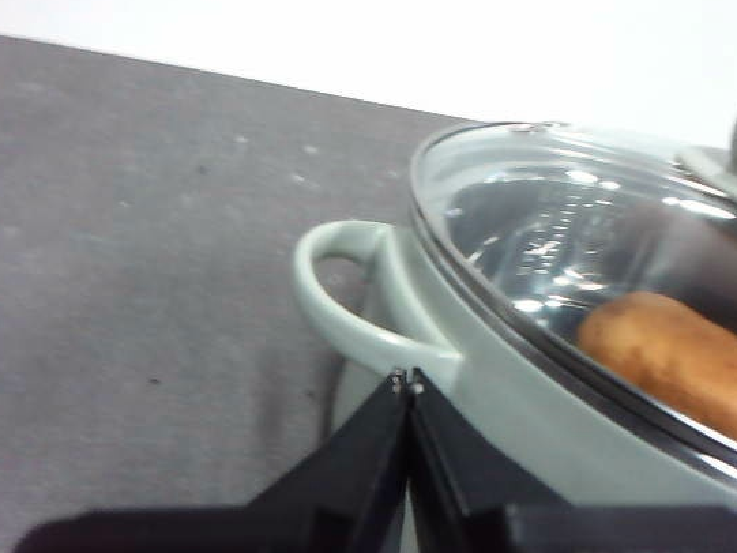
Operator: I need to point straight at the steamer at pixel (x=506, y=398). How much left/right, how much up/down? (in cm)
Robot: The move is 2.6 cm right and 1.7 cm down.
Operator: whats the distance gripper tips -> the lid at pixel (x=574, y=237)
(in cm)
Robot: The lid at pixel (x=574, y=237) is 20.0 cm away.
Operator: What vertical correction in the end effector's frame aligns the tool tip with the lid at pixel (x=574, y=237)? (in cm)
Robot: The TCP, moving up or down in the gripper's frame to center on the lid at pixel (x=574, y=237), needs to go 2.5 cm down.
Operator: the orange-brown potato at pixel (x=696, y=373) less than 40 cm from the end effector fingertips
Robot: Yes.
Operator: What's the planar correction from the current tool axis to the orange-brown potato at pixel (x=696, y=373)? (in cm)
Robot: In gripper coordinates, pointing the fingers straight at the orange-brown potato at pixel (x=696, y=373) calls for a shift of 11.1 cm right and 5.1 cm down.
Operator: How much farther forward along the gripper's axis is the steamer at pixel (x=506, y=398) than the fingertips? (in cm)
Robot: 2.2 cm from the fingertips.
